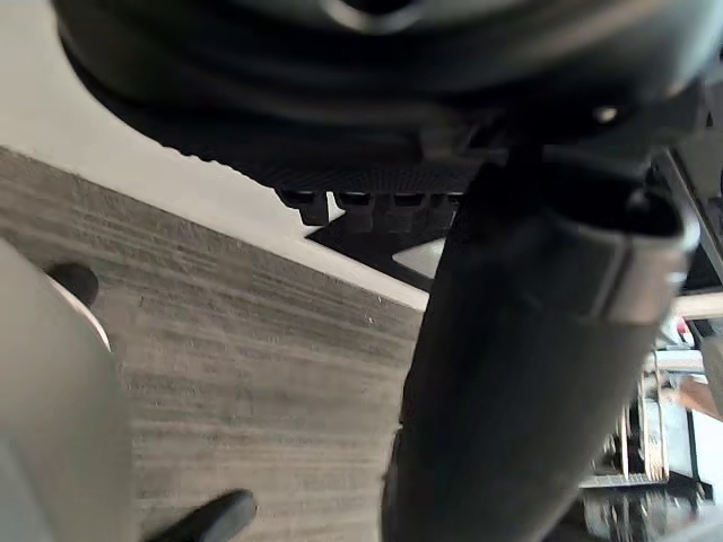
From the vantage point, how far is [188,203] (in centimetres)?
49.0

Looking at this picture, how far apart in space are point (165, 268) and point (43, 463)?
0.474 m

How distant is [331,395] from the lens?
0.733 m

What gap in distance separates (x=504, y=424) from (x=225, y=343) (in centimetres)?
63.2

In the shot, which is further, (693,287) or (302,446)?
(302,446)

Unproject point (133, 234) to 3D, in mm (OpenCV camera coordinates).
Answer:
(-393, -85, 547)

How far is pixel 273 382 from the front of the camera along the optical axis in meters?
0.655

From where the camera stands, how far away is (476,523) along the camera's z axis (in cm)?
6.3

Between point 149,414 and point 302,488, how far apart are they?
31.4cm

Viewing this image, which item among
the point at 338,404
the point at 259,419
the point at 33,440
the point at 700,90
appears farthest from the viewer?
the point at 338,404

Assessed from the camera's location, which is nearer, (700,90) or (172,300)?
(700,90)

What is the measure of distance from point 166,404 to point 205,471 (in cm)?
13.0

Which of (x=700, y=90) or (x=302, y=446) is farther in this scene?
(x=302, y=446)

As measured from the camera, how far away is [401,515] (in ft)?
0.247

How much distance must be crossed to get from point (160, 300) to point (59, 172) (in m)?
0.233

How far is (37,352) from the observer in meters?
0.158

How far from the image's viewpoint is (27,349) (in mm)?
163

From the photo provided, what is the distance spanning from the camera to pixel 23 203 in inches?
18.36

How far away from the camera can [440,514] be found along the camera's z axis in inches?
2.61

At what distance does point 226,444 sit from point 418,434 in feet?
2.081

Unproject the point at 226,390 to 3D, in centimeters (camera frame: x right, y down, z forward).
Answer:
(-26.6, 18.3, 59.9)

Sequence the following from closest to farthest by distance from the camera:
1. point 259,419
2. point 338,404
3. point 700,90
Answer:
point 700,90 < point 259,419 < point 338,404

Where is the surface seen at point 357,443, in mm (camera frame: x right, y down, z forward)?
(-43, 349, 755)
